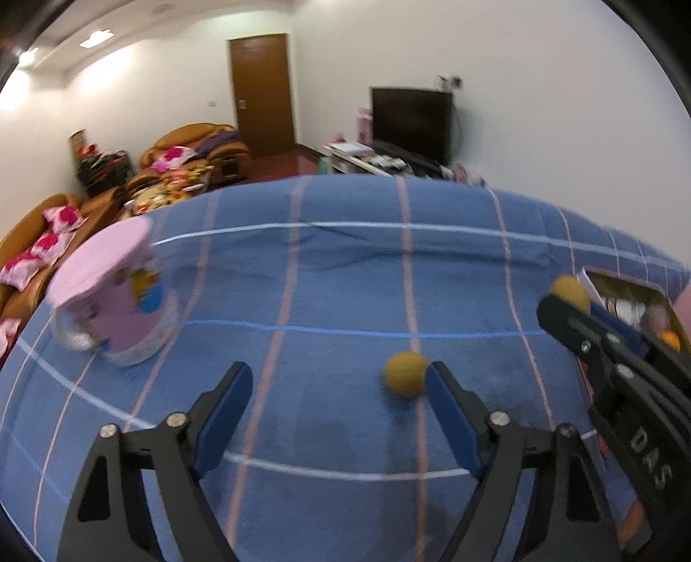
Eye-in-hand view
- Depth reading at the point at [445, 302]? Answer in m. Digits only.
= 0.187
- Distance from camera: which is greater, the point at [521, 449] or the point at [406, 357]?
= point at [406, 357]
- How far is the point at [242, 436] from me, looking through this camera? Answer in m. Digits only.
= 0.122
- Ranking the point at [546, 426] and the point at [511, 367] by distance from the camera, which comes out farther?
= point at [511, 367]
